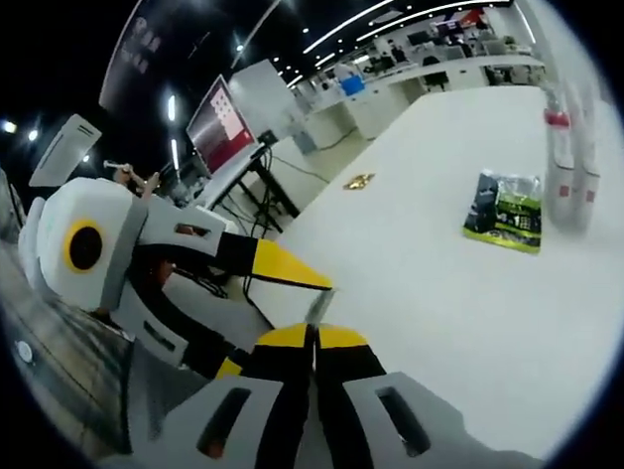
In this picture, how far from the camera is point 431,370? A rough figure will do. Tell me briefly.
Point 431,370 sits 14 cm from the camera.
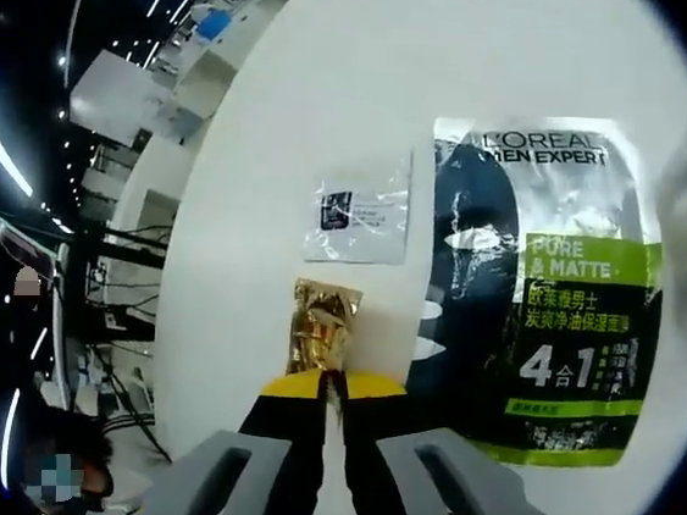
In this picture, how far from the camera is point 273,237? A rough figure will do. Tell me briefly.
Point 273,237 sits 19 cm from the camera.
